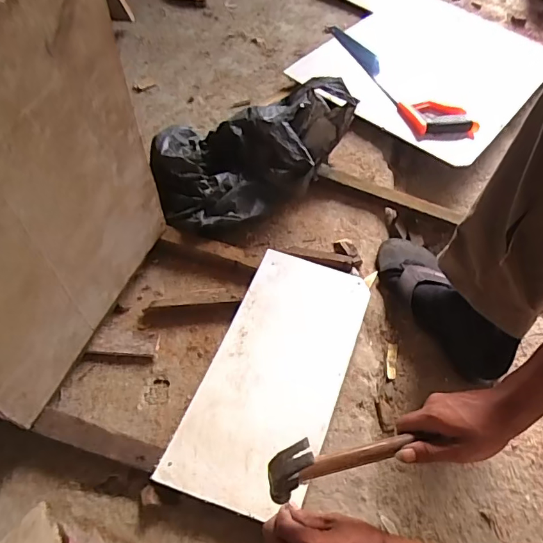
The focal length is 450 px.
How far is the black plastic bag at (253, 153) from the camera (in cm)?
76.2
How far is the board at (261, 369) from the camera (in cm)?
60.4
